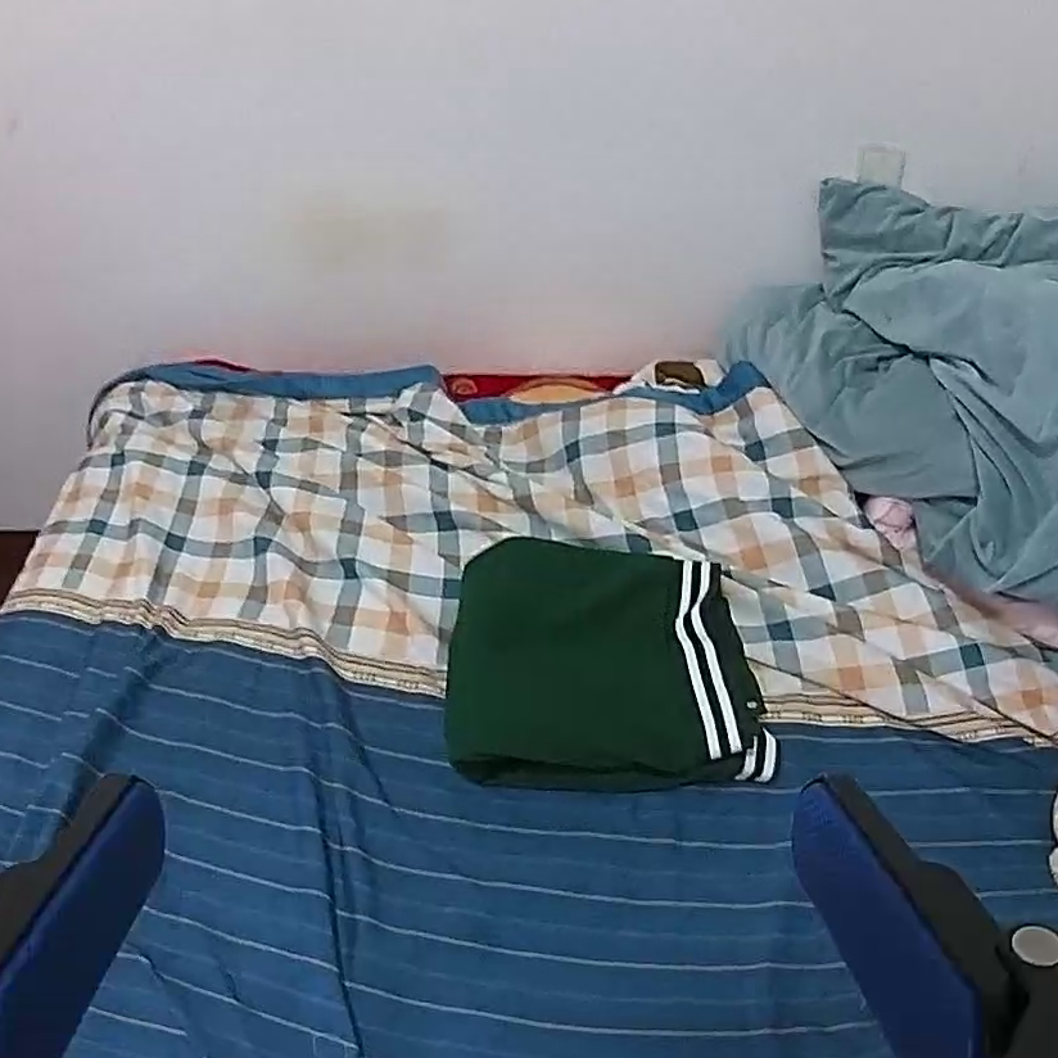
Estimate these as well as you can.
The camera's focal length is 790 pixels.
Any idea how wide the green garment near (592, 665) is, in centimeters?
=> ~30.0 centimeters.
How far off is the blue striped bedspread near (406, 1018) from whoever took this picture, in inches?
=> ~22.4 inches.
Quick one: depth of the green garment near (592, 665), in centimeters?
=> ~76.2 centimeters.
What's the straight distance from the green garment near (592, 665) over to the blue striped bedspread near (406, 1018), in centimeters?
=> ~37.8 centimeters.
